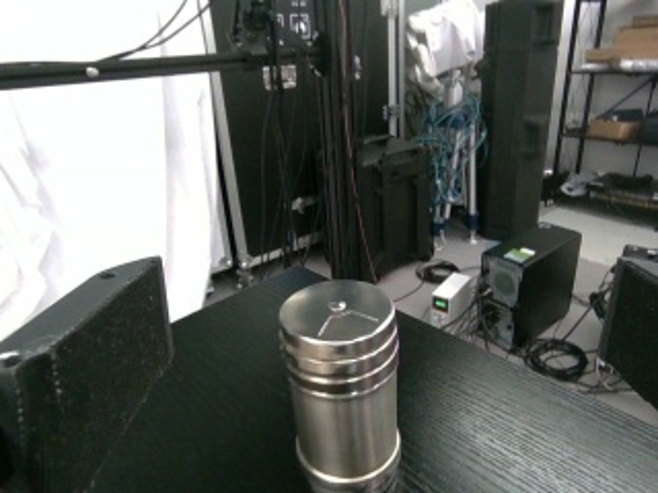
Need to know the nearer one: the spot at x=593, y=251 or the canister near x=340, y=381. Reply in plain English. The canister near x=340, y=381, it seems.
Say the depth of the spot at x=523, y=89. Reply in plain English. It's about 2.05 metres away.
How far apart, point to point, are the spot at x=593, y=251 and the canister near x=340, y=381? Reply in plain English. Somewhere around 2.54 metres.
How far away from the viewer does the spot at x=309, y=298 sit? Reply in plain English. The spot at x=309, y=298 sits about 0.16 metres away.
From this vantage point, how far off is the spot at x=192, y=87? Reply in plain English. Looks like 1.63 metres.
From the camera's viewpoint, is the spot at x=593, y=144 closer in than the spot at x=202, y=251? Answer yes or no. no
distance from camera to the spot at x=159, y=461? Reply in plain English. Estimated at 0.46 metres.
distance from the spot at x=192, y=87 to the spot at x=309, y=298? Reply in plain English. I'd say 1.66 metres.
